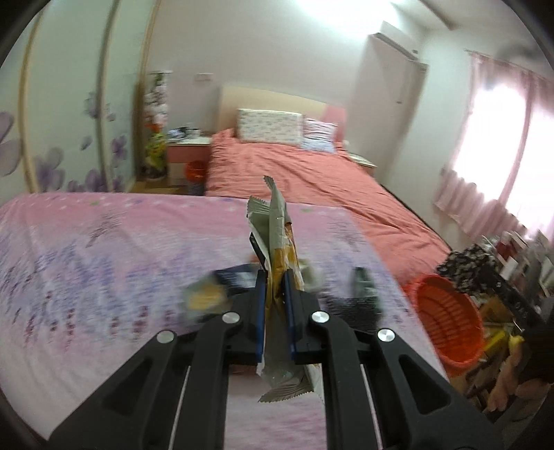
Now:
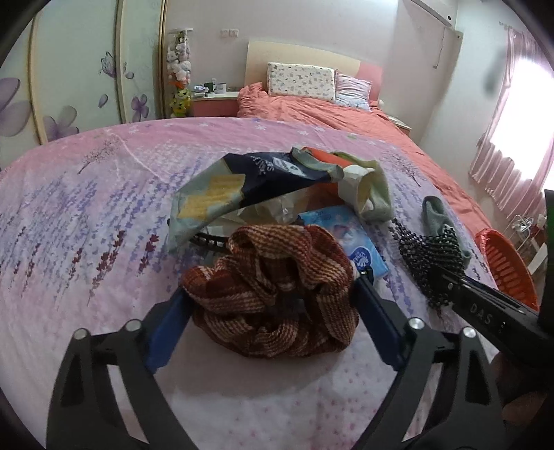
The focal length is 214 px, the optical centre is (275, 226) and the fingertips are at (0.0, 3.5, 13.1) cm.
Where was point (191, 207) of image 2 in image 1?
[196, 302]
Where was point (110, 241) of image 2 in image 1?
[138, 313]
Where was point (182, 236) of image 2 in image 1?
[193, 318]
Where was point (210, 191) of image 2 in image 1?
[203, 293]
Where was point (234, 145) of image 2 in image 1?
[210, 231]
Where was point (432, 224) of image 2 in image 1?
[357, 289]
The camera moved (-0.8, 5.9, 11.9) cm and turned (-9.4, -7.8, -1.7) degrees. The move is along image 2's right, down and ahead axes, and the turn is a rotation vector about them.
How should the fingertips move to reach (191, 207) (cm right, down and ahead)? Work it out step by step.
Match in image 1: (196, 302)
Lens distortion: too large to triangulate
Depth by eye ≈ 12.3 cm
Right of the camera ≈ -5.1 cm
Down from the camera ≈ -1.2 cm
From the fingertips = (right, down, depth) − fingertips = (-5.1, -1.2, 12.3) − (0.0, 3.5, 13.1) = (-5.1, -4.7, -0.8) cm
If I closed now, would that point be between the fingertips? no
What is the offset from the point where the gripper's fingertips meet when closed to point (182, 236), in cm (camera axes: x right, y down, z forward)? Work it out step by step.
Match in image 1: (193, 318)
Lens distortion: too large to triangulate
Depth by eye ≈ 11.5 cm
Right of the camera ≈ -5.4 cm
Down from the camera ≈ 0.6 cm
From the fingertips = (right, down, depth) − fingertips = (-5.4, 0.6, 11.5) − (0.0, 3.5, 13.1) = (-5.4, -2.9, -1.6) cm
If I closed now, would that point be between the fingertips? no
